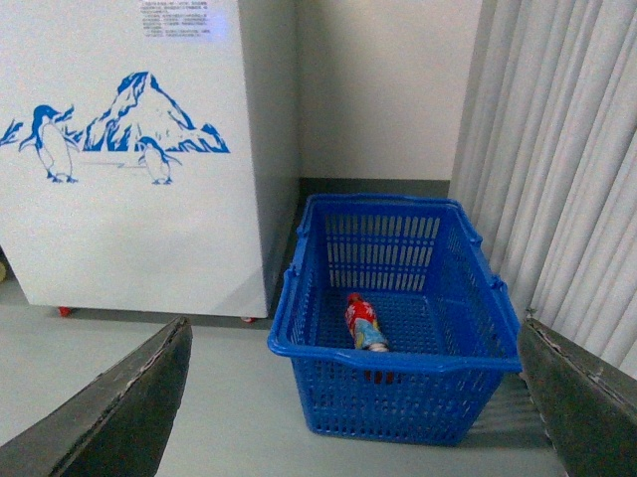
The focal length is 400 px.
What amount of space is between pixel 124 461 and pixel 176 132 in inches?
23.38

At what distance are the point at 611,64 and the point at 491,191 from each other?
1.353 feet

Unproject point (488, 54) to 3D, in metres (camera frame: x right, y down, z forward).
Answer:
(0.355, -0.397, 0.824)

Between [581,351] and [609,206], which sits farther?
[609,206]

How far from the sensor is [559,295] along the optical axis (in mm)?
623

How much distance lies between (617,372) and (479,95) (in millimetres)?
933

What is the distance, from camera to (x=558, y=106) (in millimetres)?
575

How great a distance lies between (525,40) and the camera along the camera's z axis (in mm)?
684

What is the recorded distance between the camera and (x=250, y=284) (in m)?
0.75

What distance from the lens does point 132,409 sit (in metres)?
0.07

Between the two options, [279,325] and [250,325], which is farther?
[250,325]

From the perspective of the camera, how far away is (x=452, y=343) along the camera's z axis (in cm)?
75.5

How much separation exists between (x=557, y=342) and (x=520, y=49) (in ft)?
2.66

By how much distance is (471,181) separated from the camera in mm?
981

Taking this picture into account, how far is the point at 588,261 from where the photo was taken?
54.3cm

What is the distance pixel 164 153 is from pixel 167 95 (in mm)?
89

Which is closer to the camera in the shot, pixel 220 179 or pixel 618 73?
pixel 618 73

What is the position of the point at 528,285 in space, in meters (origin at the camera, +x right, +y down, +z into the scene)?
(0.384, 0.078, 0.723)

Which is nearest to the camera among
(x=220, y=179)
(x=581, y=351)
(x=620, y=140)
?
(x=581, y=351)

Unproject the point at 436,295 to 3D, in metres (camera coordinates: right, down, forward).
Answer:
(0.260, 0.116, 0.877)

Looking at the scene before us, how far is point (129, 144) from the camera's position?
61.1cm

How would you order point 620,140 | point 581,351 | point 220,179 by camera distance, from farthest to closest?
1. point 220,179
2. point 620,140
3. point 581,351

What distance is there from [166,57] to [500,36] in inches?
24.70
